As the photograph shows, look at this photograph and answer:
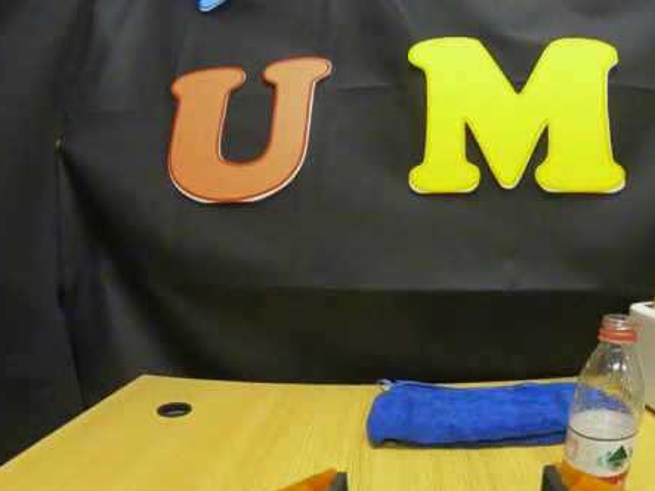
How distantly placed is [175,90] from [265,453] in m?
0.724

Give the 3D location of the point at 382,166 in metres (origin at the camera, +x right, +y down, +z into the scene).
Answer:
(0.083, -0.143, 0.742)

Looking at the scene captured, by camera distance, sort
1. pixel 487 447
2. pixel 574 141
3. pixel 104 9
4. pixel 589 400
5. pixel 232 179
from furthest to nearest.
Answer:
pixel 104 9 > pixel 232 179 > pixel 574 141 > pixel 487 447 > pixel 589 400

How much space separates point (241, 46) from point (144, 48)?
0.230 m

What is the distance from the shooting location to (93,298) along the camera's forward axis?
86.0cm

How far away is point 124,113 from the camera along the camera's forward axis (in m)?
0.847

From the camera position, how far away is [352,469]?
468mm

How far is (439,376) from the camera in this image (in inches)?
28.15

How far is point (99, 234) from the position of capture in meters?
0.864

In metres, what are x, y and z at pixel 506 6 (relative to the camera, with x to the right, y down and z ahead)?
(0.275, -0.477, 0.678)

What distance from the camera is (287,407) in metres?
0.661

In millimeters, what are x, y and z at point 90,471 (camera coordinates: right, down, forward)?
(-293, 276, 440)

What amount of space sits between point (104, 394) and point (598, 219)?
38.81 inches

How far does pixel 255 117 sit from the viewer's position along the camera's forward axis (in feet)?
2.636

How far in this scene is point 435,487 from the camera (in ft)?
1.359

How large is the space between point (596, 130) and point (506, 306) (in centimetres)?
35.1

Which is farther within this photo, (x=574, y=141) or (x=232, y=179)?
(x=232, y=179)

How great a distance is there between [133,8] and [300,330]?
874 millimetres

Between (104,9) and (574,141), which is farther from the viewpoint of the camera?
(104,9)

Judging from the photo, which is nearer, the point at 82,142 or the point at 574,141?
the point at 574,141

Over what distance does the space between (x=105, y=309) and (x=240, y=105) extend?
0.503 metres

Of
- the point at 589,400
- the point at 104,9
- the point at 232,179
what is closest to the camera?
the point at 589,400

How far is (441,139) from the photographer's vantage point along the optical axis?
0.712 metres
